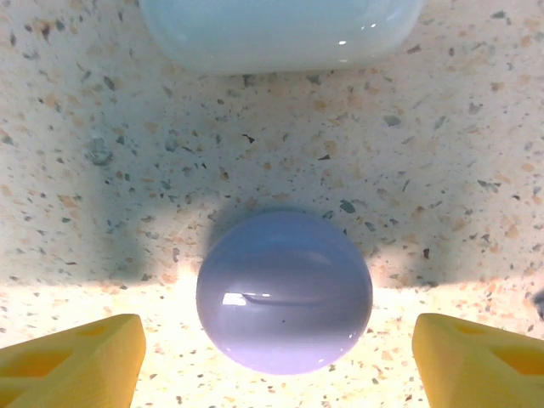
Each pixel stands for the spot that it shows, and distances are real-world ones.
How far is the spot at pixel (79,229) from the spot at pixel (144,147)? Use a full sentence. The estimated distance from the spot at pixel (144,147) to the spot at pixel (79,229) is 35 mm.
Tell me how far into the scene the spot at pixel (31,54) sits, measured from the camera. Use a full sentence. Seen from the camera, the spot at pixel (31,54) lies at a depth of 85 mm.
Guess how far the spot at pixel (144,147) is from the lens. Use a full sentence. The z-distance from the camera to the spot at pixel (144,147) is 93 mm.
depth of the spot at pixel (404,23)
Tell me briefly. The depth of the spot at pixel (404,23) is 66 mm.
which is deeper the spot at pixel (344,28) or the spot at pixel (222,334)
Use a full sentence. Of the spot at pixel (344,28) and the spot at pixel (222,334), the more remote from the camera is the spot at pixel (222,334).
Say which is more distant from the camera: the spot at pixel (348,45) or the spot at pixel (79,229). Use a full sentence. Checking the spot at pixel (348,45) against the spot at pixel (79,229), the farther from the camera turns out to be the spot at pixel (79,229).
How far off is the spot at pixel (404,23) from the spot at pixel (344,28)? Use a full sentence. Measured point to point, the spot at pixel (344,28) and the spot at pixel (404,23) are 13 mm apart.
